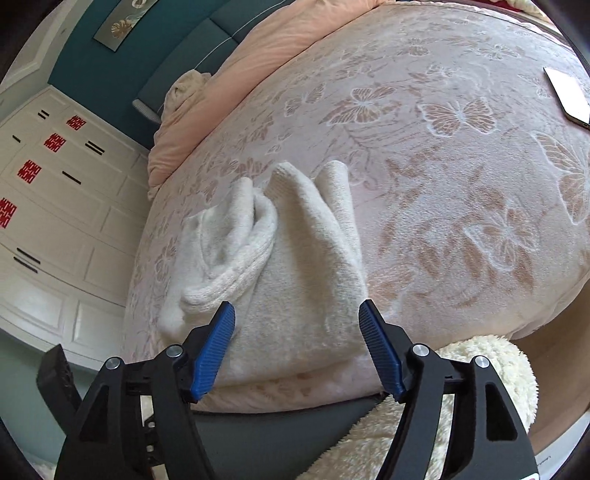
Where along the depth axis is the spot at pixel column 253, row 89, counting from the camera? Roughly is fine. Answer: The depth is 82 cm.
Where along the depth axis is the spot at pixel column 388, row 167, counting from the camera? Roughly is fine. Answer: The depth is 24 cm.
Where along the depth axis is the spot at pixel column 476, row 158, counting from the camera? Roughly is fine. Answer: The depth is 17 cm.
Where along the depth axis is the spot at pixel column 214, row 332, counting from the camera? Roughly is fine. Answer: The depth is 9 cm.
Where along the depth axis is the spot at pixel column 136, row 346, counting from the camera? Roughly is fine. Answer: The depth is 49 cm.
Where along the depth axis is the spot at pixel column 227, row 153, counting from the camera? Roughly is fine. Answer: The depth is 60 cm.
